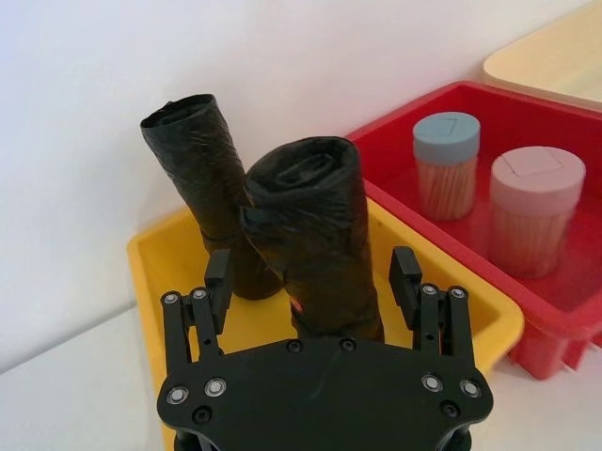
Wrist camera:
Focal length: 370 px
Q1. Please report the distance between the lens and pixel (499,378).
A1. About 23.1 cm from the camera.

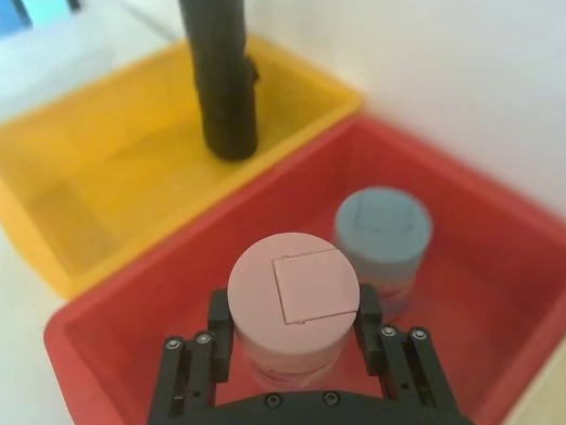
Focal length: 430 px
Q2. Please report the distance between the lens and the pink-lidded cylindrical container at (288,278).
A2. About 16.1 cm from the camera.

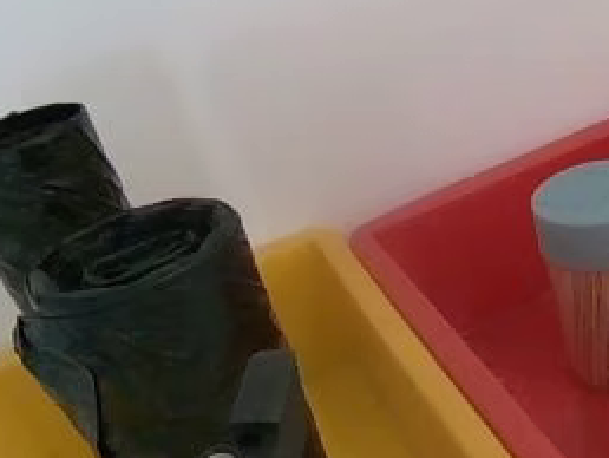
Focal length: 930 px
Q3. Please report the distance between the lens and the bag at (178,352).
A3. About 21.1 cm from the camera.

